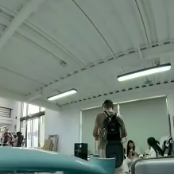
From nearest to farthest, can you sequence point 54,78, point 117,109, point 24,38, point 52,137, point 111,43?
point 24,38, point 111,43, point 54,78, point 117,109, point 52,137

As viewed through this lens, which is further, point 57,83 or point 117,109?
point 117,109

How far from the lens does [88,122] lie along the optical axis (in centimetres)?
497.9

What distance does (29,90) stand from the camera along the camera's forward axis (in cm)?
412.6

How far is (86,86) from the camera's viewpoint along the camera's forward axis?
4176 millimetres

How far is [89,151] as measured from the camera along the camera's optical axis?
443.2cm

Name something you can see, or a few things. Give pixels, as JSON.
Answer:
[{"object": "horizontal teal grip", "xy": [4, 160]}]

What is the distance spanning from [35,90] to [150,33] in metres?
3.759

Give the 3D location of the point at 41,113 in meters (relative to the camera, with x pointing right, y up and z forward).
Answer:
(-2.443, -1.293, 5.993)

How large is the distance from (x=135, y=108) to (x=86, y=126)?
2.149 metres

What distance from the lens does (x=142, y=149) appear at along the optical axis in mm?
3587

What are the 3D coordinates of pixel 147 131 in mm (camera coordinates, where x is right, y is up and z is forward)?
(2154, -1419, 3804)

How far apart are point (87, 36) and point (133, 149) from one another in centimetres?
343.2

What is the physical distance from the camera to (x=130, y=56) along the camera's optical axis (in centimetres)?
271.2

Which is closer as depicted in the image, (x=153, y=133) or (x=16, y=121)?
(x=153, y=133)

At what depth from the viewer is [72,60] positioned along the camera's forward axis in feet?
9.507

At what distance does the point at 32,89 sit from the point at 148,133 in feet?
14.170

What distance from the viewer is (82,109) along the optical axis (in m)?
5.273
